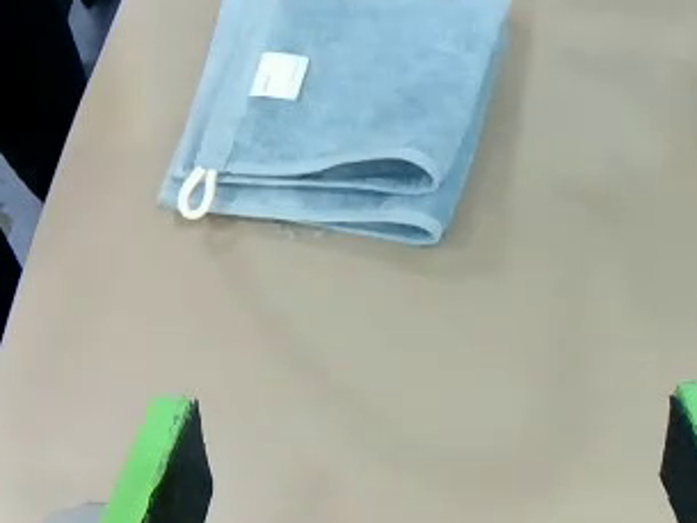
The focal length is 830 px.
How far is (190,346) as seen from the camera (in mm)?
467

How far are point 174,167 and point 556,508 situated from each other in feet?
1.00

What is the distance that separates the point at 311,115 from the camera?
50.8 cm

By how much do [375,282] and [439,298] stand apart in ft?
0.12

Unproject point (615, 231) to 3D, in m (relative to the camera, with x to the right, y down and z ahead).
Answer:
(0.149, -0.015, 0.448)

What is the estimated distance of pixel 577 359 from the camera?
42.5cm

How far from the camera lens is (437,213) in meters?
0.47

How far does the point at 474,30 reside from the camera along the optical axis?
1.653ft

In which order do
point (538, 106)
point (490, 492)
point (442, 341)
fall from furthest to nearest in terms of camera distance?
point (538, 106)
point (442, 341)
point (490, 492)

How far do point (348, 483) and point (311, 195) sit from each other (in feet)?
0.56

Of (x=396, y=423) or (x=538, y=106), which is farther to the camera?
(x=538, y=106)

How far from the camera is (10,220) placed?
5.351 ft

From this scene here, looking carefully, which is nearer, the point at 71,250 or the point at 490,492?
the point at 490,492

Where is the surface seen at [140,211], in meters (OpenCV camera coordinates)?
(-0.131, -0.030, 0.509)

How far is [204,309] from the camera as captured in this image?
47.4 centimetres

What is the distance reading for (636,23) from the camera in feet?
1.64

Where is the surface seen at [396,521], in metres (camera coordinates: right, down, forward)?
(0.022, 0.133, 0.410)

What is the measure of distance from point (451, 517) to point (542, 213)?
177mm

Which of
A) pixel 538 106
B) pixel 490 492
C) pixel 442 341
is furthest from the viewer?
pixel 538 106

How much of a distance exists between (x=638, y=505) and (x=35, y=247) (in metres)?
0.39

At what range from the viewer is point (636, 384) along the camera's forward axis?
16.28 inches

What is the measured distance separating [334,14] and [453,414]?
275mm
